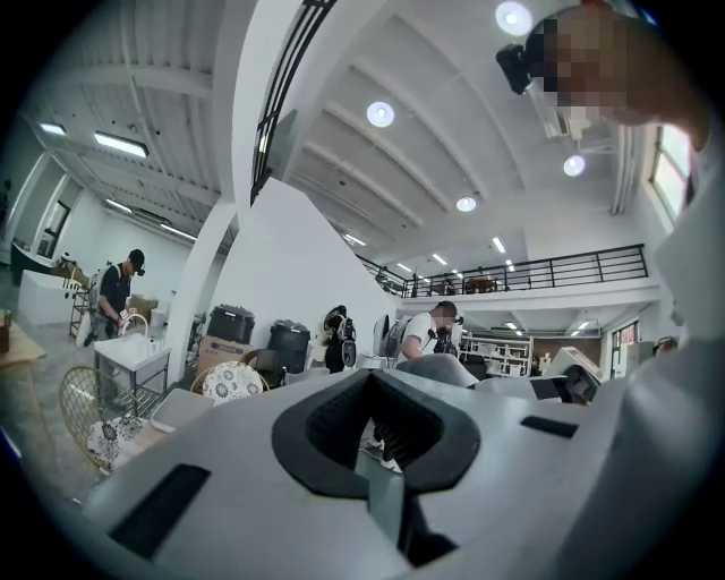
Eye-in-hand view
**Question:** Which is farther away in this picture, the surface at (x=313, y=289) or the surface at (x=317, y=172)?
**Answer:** Farther: the surface at (x=317, y=172)

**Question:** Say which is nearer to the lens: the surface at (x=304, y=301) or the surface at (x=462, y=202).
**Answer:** The surface at (x=304, y=301) is nearer.

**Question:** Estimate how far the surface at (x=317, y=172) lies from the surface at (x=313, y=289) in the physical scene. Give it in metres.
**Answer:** Around 4.53 metres, point to point.

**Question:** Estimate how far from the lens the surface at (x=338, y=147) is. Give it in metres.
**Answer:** The camera is 4.26 metres from the surface at (x=338, y=147).

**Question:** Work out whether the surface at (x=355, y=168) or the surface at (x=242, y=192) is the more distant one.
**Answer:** the surface at (x=355, y=168)

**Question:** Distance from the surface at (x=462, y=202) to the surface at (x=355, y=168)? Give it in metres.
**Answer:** Approximately 3.49 metres.

